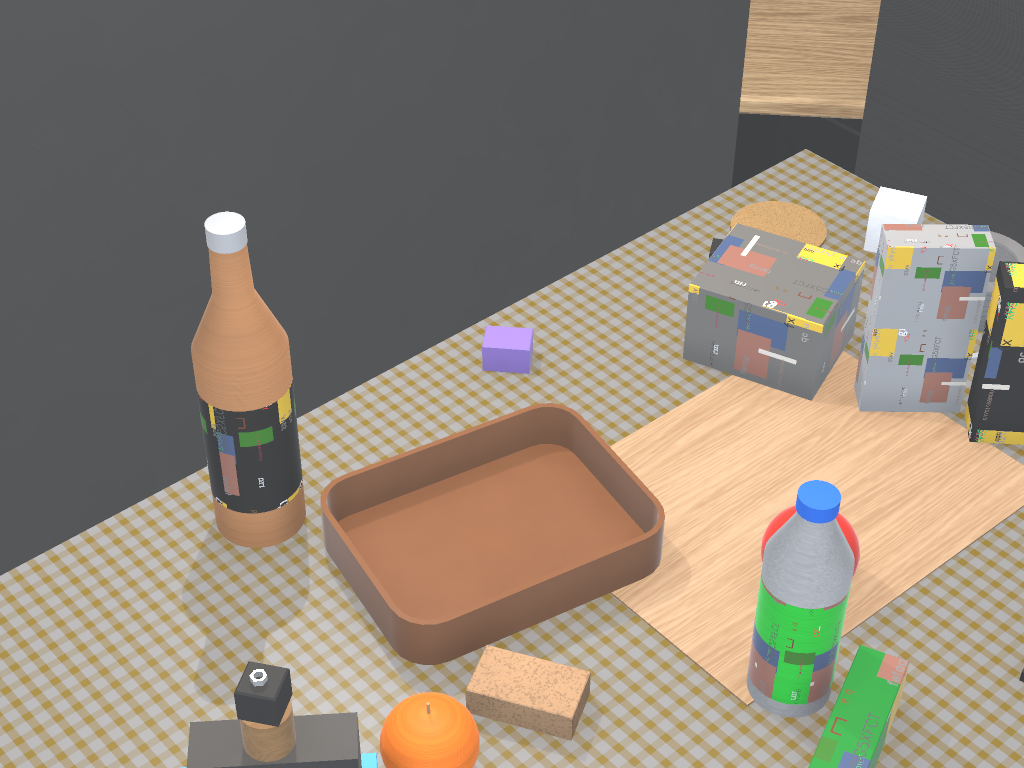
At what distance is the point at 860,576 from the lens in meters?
1.418

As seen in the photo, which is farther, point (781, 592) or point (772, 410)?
point (772, 410)

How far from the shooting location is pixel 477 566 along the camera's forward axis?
1.421m

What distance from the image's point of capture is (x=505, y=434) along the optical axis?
150.7 centimetres

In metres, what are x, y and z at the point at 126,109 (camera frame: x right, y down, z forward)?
(-0.314, -0.224, 1.411)

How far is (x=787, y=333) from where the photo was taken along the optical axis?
1.555 meters

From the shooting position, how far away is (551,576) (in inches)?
53.27

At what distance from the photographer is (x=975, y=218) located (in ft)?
6.332

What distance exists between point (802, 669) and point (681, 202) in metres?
0.850

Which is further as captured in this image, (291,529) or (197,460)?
(197,460)

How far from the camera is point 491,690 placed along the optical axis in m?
1.292

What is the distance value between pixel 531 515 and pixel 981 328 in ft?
1.667

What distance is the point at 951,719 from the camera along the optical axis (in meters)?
1.307

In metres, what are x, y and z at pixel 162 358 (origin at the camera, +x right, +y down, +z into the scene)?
(-0.318, -0.023, 1.575)

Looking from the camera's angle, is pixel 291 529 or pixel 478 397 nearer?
pixel 291 529

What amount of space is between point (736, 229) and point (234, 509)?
21.81 inches

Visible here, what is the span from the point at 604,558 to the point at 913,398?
0.370 m
